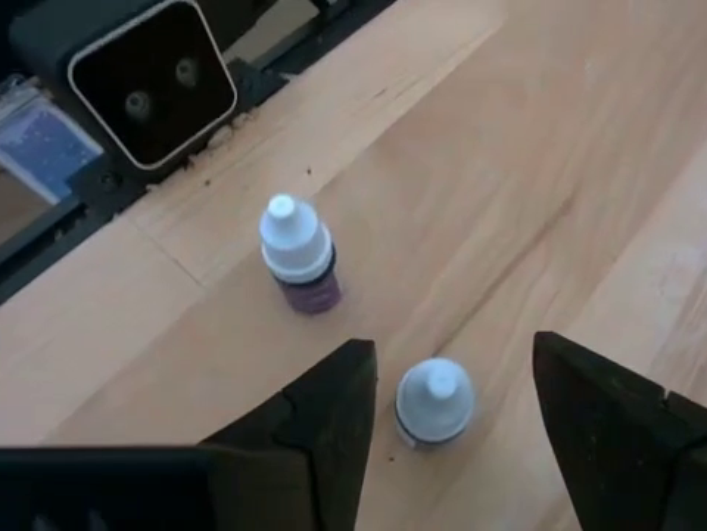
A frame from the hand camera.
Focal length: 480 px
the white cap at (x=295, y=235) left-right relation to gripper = left
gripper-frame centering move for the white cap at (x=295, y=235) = left 1.5 inches; up 0.9 inches
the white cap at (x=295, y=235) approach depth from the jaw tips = 0.5 inches
